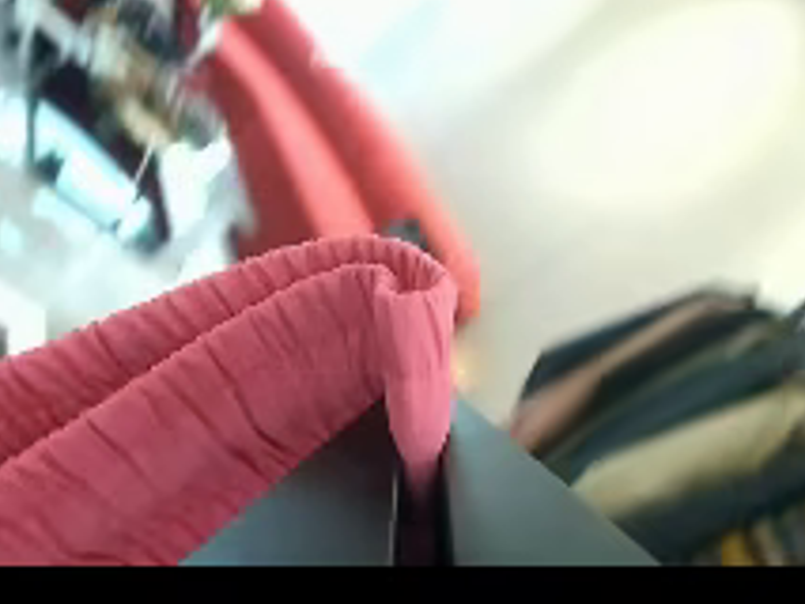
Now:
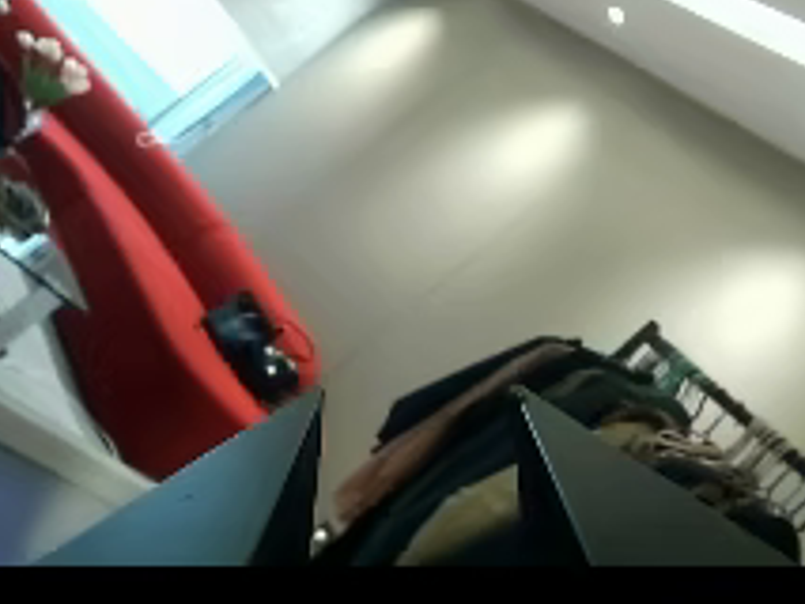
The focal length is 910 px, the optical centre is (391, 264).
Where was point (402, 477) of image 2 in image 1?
[543, 432]
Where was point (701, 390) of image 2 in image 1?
out of view
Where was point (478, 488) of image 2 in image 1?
[626, 453]
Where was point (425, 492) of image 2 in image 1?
[567, 451]
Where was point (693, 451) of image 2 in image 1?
out of view
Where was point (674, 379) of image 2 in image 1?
out of view
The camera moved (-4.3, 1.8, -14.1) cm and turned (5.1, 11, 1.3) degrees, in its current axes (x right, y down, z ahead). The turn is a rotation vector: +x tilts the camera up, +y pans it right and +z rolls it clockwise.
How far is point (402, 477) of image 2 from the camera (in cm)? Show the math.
In image 1: (543, 432)
Lens distortion: small
Without the rotation = (543, 432) rotated by (-5.1, -11, -1.3) degrees = (373, 513)
Shift in y = 513 - 477 = 36 px
Pixels from centre = 513 - 264 = 249 px
Depth = (focal length * move down - pixels from centre * move ahead) / shift = (910 * 1.8 - 249 * (-14.1)) / 36 = (1638 - (-3510.9)) / 36 = 5148.9 / 36 = 143.0 cm
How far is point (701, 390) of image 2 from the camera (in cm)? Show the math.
In image 1: out of view, so can't triangulate
Depth by eye ~ 132.8 cm
